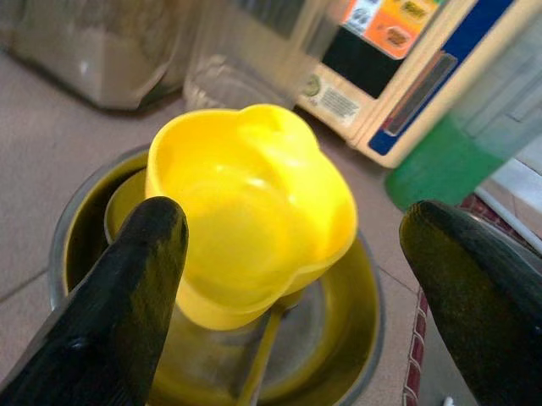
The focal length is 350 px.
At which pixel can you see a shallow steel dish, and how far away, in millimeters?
(356, 338), 175 millimeters

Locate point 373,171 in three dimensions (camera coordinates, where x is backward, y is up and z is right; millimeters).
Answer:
(-313, 28, 94)

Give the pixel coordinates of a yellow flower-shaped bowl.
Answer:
[254, 211]

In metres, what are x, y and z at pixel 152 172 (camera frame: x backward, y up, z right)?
(-0.138, 0.012, -0.049)

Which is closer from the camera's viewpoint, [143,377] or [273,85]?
[143,377]

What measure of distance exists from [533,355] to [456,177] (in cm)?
22.8

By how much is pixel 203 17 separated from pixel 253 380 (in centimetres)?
19.9

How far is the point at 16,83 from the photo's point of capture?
0.217 meters

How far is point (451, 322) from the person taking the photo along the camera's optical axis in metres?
0.078

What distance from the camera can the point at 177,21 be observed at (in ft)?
0.626

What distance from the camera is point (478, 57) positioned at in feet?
0.708

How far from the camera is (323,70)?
0.870 feet

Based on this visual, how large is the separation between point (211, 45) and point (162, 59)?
0.124ft

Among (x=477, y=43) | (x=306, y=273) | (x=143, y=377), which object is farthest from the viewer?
(x=477, y=43)

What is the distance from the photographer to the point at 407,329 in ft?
0.703

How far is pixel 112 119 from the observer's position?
0.753 feet

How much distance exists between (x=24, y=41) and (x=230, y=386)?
0.243 metres

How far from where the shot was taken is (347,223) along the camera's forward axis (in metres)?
0.170

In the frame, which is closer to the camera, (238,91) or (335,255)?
(335,255)
